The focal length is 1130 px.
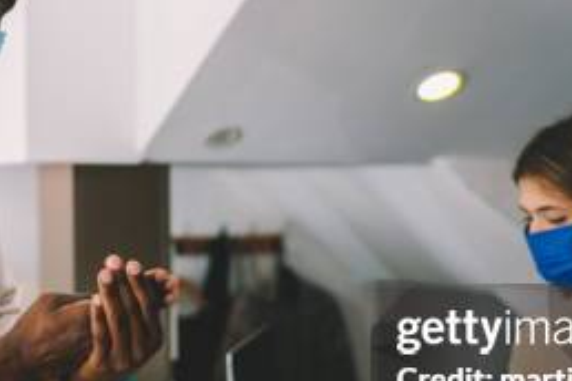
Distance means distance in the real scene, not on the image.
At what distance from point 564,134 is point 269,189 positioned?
2.20 m

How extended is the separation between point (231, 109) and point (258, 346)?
594mm

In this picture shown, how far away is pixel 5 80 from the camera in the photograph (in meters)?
2.62

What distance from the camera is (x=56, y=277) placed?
285 cm

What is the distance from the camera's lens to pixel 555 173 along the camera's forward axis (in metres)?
1.84

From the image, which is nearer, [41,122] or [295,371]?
[41,122]

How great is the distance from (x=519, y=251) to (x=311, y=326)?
974mm

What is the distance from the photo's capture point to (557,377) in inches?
63.6

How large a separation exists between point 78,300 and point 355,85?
4.50ft

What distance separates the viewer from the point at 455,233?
351 centimetres

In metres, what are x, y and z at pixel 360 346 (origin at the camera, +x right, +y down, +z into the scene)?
(0.29, 0.61, 4.40)

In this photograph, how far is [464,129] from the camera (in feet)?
10.2

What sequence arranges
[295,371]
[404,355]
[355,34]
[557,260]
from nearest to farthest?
[404,355], [557,260], [355,34], [295,371]

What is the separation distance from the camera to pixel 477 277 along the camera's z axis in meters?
3.66

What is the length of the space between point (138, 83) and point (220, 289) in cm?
142

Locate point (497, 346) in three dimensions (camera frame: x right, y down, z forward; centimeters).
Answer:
(23, 17, 121)

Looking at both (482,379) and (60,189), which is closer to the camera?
(482,379)

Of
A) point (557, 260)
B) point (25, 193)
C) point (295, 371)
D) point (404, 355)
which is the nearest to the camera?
point (404, 355)

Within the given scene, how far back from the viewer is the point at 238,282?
158 inches

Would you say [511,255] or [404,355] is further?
[511,255]

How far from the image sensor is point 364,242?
3928mm

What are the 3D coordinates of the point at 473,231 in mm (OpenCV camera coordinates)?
(570, 125, 3460)

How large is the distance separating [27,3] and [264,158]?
2.46 feet
